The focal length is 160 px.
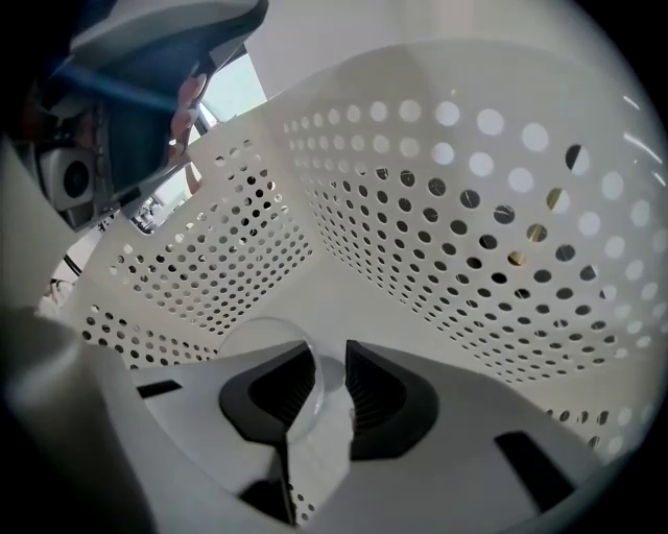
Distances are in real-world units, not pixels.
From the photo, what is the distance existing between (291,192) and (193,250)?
133mm

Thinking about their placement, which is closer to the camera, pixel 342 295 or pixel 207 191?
pixel 207 191

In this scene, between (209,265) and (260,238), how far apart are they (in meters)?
0.070

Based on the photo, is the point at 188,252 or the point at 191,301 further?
the point at 191,301

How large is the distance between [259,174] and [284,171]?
0.030m

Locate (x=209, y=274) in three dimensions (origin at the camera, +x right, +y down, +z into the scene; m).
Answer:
(-0.150, 0.011, 0.160)

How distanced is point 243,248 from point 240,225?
0.097ft

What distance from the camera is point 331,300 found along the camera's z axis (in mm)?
238

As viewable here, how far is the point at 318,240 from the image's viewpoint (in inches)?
9.66

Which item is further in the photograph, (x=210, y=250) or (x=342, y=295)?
(x=342, y=295)

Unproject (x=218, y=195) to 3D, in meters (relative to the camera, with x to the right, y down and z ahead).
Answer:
(-0.118, -0.072, 0.132)

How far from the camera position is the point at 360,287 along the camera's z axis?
9.22 inches

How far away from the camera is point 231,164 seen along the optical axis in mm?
125

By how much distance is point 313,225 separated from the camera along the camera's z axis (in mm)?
224

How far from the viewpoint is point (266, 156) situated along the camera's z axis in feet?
0.471

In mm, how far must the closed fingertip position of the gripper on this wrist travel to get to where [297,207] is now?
165

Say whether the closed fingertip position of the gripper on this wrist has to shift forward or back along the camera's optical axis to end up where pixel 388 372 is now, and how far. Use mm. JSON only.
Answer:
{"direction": "back", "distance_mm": 43}

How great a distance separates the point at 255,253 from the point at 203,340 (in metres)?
0.157

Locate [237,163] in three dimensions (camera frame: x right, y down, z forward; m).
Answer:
(-0.098, -0.104, 0.128)

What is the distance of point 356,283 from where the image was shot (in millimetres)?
238

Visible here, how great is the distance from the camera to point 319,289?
24.8 centimetres

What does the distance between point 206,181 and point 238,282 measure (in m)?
0.129

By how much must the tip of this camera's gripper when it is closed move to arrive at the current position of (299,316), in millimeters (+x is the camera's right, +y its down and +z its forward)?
(-48, 26, 131)

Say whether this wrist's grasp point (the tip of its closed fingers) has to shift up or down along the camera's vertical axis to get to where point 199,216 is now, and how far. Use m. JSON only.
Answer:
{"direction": "up", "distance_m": 0.104}

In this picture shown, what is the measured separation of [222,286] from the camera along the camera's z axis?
0.587 ft

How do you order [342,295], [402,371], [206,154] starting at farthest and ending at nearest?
[342,295] > [206,154] > [402,371]

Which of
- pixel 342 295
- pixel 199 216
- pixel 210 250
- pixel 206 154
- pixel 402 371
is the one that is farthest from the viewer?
pixel 342 295
